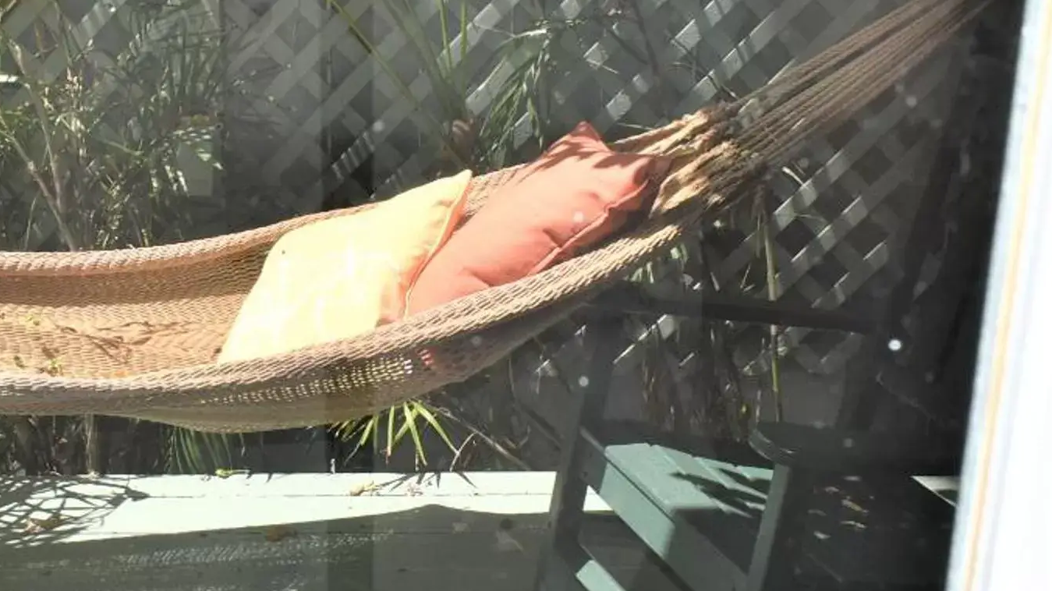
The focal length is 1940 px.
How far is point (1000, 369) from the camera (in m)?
1.419
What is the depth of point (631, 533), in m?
2.721
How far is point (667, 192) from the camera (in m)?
2.485
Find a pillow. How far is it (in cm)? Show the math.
Position in the image: (345, 272)
Endpoints: (217, 359), (473, 181)
Apparent span = √((473 − 217)² + (359 − 181)²) = 312 px
Physical span ≈ 44.5 cm
Distance from the camera = focal length × physical span ÷ apparent span = 1940 × 44.5 ÷ 312 = 276.7 cm
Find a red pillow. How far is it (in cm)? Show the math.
Position in the image: (541, 218)
Endpoints: (405, 309), (648, 153)
Apparent span = √((648 − 405)² + (309 − 153)²) = 289 px
Physical span ≈ 39.6 cm
Distance from the camera = focal length × physical span ÷ apparent span = 1940 × 39.6 ÷ 289 = 265.8 cm
